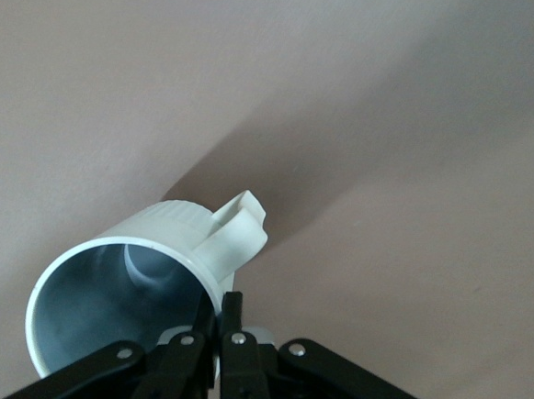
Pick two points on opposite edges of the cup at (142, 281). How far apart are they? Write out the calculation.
Real span ~ 12.3 cm
Endpoints: (28, 344), (264, 216)
Span in the image = sqrt((264 - 28)**2 + (344 - 216)**2) = 268 px
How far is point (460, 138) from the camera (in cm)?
23.3
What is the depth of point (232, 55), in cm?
23.3
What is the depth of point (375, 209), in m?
0.250
